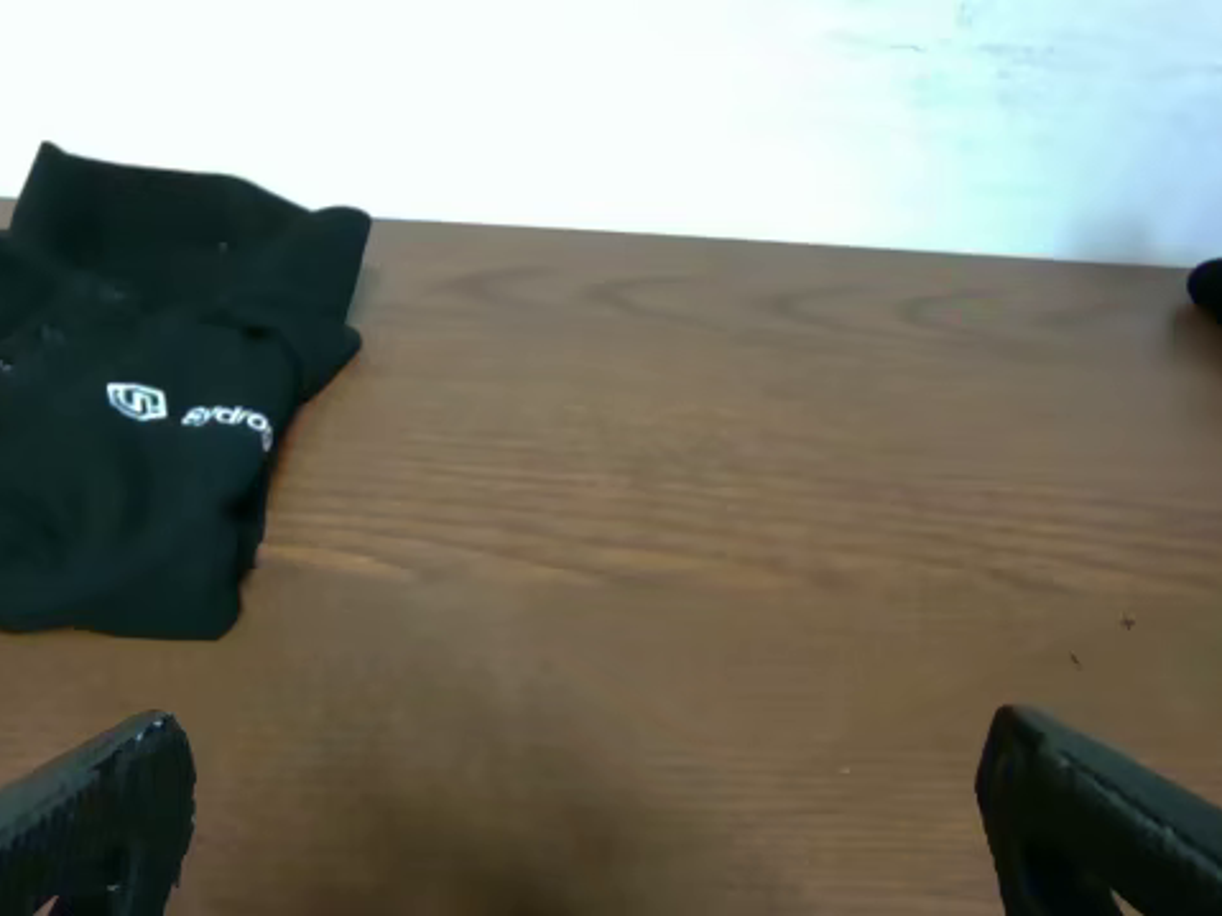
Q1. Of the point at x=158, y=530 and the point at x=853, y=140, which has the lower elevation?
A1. point at x=158, y=530

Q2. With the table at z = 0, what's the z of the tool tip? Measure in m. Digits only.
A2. 0.157

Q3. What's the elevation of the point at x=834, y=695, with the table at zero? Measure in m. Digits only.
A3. 0.000

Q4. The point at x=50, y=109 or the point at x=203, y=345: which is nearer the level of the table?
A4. point at x=203, y=345

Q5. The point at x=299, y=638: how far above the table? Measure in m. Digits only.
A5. 0.000

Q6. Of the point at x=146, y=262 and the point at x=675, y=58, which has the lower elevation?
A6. point at x=146, y=262

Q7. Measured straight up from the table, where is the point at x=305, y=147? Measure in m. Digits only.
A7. 0.047

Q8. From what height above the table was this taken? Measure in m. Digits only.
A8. 0.242

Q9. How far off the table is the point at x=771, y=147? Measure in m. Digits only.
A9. 0.066

